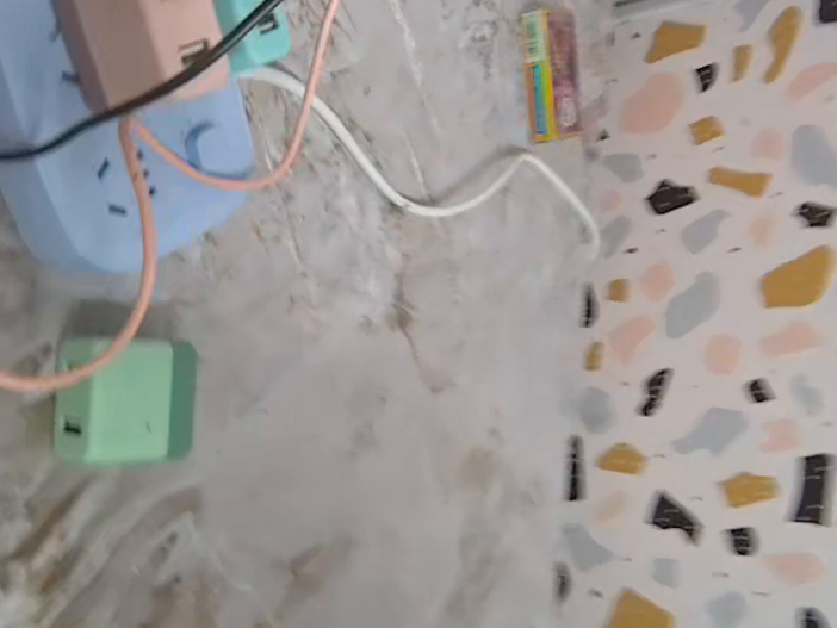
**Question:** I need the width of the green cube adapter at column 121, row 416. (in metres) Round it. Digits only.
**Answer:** 0.05

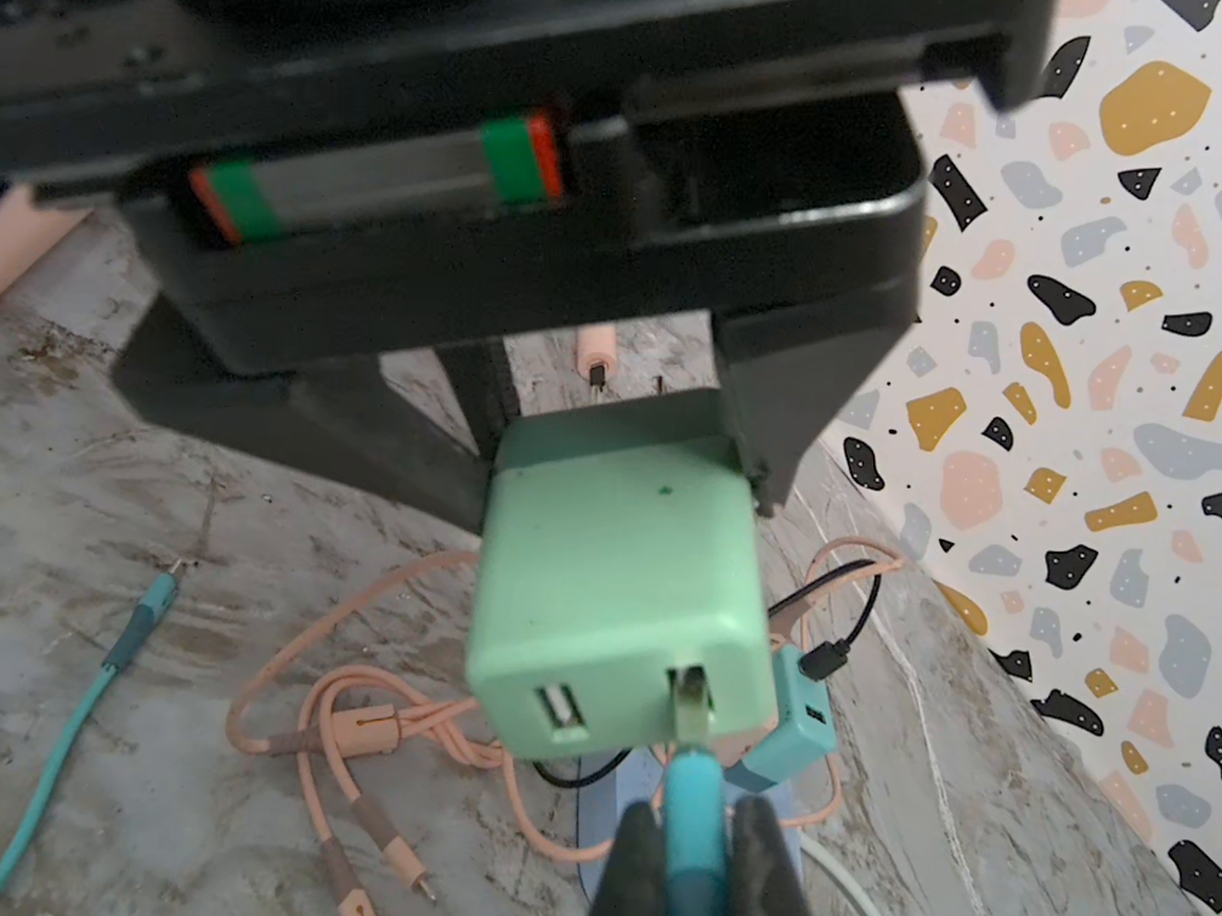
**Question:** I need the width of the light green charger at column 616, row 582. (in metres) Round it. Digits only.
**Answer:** 0.04

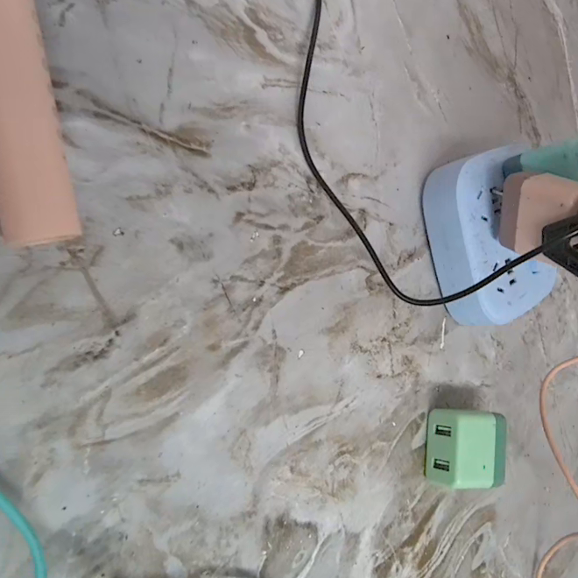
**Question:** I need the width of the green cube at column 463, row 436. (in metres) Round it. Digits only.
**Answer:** 0.05

